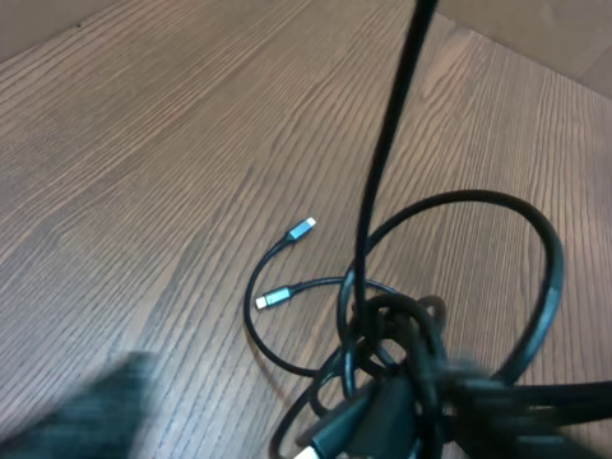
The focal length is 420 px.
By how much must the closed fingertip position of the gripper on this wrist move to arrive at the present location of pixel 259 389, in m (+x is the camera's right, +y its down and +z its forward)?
(-0.031, 0.077, 0.191)

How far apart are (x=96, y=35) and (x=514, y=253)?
0.500 m

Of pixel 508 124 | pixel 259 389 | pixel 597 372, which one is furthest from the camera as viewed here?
pixel 508 124

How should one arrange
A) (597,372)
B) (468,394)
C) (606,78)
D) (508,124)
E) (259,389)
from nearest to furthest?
1. (468,394)
2. (259,389)
3. (597,372)
4. (508,124)
5. (606,78)

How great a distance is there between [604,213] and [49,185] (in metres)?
0.598

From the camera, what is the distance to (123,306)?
0.294m

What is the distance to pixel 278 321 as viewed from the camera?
317 mm

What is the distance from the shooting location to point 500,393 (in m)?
0.076

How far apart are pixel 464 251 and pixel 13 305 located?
378 millimetres

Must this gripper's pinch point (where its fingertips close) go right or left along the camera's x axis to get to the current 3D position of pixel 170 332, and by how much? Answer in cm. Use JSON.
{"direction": "left", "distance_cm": 9.5}

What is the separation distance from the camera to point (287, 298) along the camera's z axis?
1.079 feet

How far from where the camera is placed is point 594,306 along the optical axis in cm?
41.1

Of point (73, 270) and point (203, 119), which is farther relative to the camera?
point (203, 119)

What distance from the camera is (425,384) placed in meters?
0.109

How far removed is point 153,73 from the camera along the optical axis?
0.434 m

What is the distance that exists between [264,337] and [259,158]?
0.588 ft

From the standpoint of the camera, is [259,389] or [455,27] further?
[455,27]

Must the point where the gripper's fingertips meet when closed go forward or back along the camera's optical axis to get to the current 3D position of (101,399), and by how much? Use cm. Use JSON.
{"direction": "back", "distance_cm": 2.0}

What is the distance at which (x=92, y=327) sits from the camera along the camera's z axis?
28.1 cm

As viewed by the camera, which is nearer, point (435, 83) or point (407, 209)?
point (407, 209)

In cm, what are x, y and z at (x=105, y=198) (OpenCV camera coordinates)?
(-16.4, -2.5, 33.8)

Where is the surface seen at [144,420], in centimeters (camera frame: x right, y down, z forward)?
(-10.1, 12.0, 25.8)

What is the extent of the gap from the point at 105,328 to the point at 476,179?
0.404 meters

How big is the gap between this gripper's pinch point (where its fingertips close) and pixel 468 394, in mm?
37

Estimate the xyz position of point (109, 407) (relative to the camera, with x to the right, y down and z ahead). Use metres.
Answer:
(-0.037, 0.034, 0.078)

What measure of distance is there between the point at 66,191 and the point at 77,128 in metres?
0.072

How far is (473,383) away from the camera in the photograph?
0.088m
